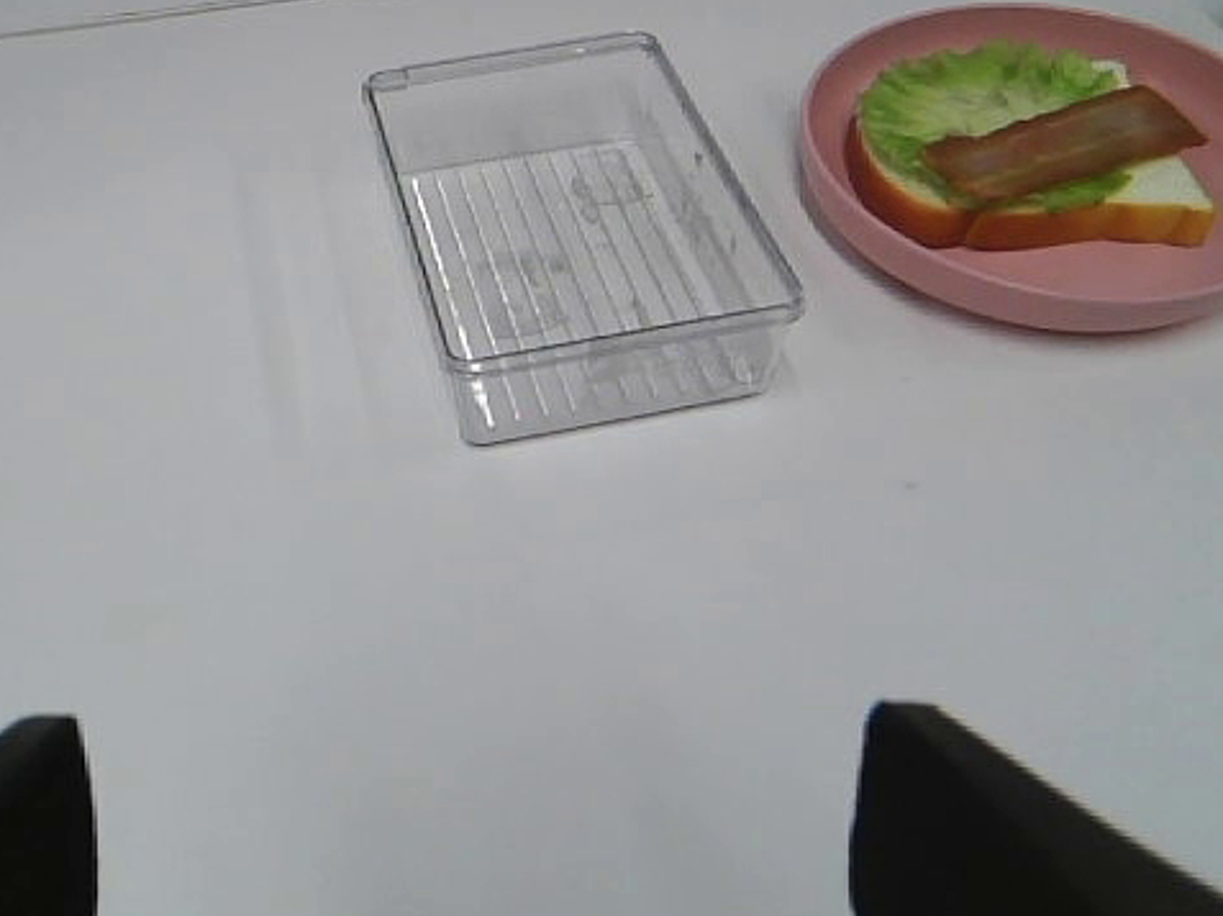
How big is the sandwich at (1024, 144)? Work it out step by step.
Actual size ≈ 14.3 cm
Opposite edges: (847, 144), (1198, 144)
Apparent size = 1198 − 847 = 351 px
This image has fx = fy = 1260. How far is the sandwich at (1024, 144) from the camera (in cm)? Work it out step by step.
Distance from the camera = focal length × actual size ÷ apparent size = 1260 × 14.3 ÷ 351 = 51.3 cm
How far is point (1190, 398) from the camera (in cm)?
48.4
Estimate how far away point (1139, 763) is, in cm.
38.5
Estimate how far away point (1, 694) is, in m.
0.41
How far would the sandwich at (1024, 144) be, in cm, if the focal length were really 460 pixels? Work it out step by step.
Distance from the camera = focal length × actual size ÷ apparent size = 460 × 14.3 ÷ 351 = 18.7 cm
